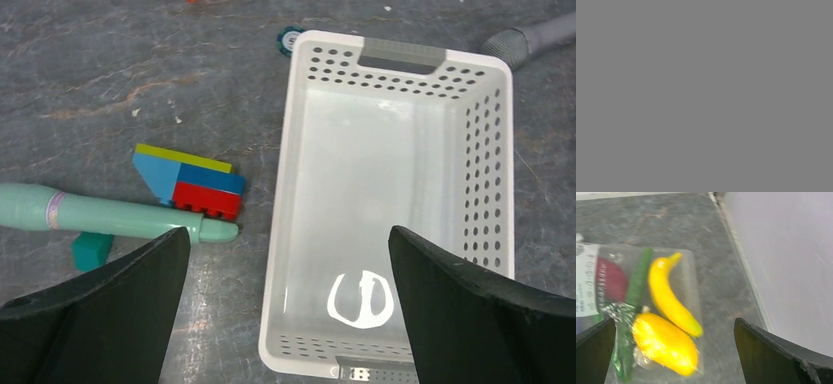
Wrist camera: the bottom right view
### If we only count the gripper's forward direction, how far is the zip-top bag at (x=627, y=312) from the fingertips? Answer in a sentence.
Along the tool axis, the zip-top bag at (x=627, y=312) sits beyond the tool tip by 10.6 centimetres.

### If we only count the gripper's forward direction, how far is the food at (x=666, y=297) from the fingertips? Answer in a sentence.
Along the tool axis, the food at (x=666, y=297) sits beyond the tool tip by 13.4 centimetres.

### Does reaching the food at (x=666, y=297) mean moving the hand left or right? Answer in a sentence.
The side of the gripper that the food at (x=666, y=297) is on is the left.

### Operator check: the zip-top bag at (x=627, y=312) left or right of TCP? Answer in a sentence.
For alignment with the zip-top bag at (x=627, y=312), the direction of travel is left.

